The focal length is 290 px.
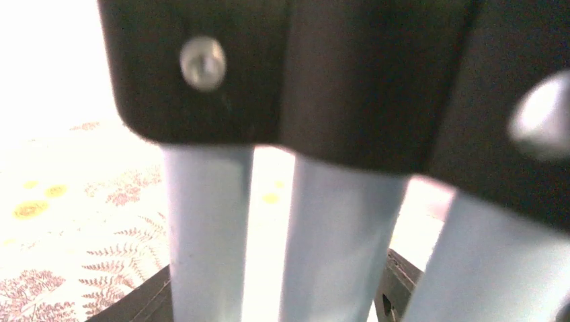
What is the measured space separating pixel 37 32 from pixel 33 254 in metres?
0.33

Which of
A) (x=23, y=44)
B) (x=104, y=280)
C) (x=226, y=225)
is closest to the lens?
(x=226, y=225)

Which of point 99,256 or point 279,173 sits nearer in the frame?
point 99,256

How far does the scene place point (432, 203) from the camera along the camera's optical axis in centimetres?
56.1

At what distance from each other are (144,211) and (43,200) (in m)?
0.13

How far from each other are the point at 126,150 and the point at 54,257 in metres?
0.23

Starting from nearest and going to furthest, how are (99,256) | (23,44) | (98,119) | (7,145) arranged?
(99,256), (23,44), (7,145), (98,119)

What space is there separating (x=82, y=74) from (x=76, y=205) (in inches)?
10.50

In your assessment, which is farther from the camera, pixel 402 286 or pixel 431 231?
pixel 431 231

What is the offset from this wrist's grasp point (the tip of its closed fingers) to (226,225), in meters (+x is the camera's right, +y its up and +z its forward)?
(-0.013, 0.022, -0.041)

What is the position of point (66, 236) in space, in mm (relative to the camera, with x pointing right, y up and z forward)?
(-268, -93, 351)

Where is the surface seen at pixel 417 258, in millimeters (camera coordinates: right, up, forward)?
(199, -149, 437)

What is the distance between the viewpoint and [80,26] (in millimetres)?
486

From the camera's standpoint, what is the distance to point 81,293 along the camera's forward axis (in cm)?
30.1

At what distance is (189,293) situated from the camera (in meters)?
0.06

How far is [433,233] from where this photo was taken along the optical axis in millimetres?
494

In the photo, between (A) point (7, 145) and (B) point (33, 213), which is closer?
(B) point (33, 213)

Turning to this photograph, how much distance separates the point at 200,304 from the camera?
0.06m

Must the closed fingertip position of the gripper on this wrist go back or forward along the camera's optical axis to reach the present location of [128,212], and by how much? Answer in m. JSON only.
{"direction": "forward", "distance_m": 0.305}

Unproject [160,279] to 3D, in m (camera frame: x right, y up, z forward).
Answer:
(-0.031, -0.029, 0.071)

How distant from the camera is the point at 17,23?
413 millimetres

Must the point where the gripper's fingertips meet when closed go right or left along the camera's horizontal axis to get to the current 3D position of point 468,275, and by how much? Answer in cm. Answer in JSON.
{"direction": "right", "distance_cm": 2.7}

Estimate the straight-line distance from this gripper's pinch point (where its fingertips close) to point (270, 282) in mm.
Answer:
287

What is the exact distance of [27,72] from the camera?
17.57 inches

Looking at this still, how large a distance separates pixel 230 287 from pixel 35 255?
383 millimetres

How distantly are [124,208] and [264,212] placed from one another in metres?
0.20

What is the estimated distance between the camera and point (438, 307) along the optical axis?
4.9 cm
